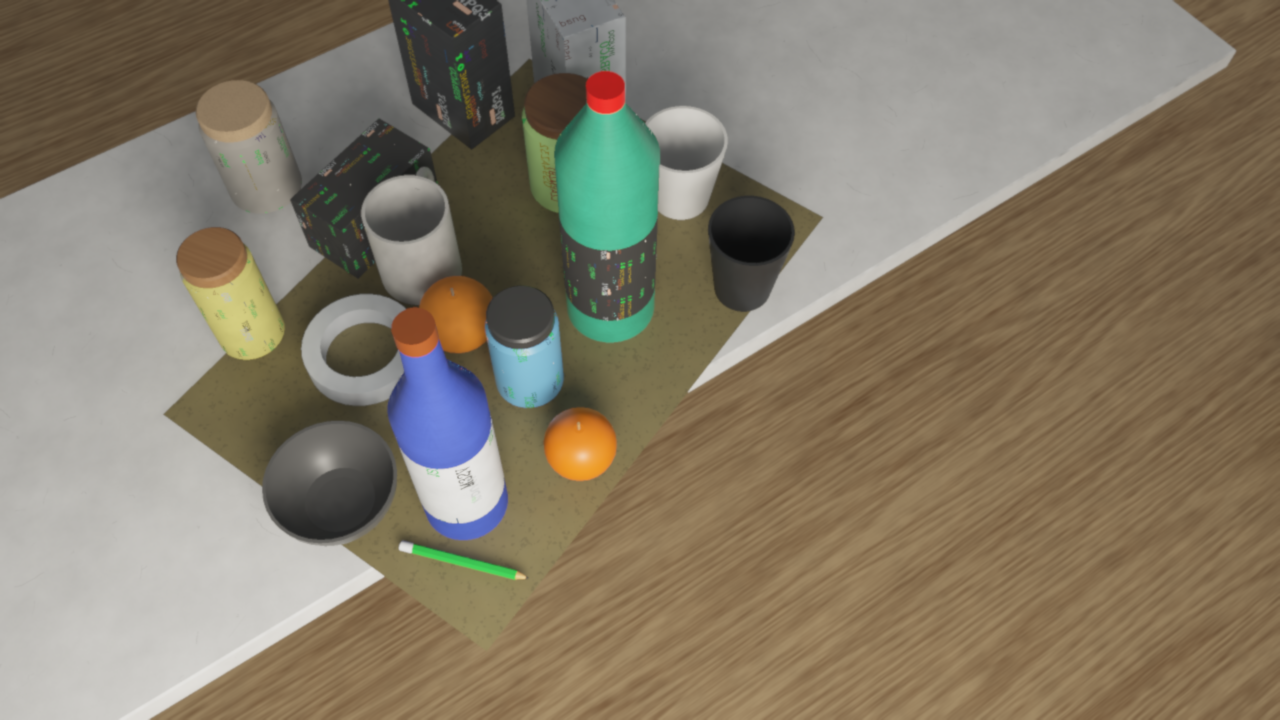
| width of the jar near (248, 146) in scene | 7.3 cm |
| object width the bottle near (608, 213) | 8.4 cm |
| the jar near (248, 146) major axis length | 13.7 cm |
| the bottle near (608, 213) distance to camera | 95.7 cm |
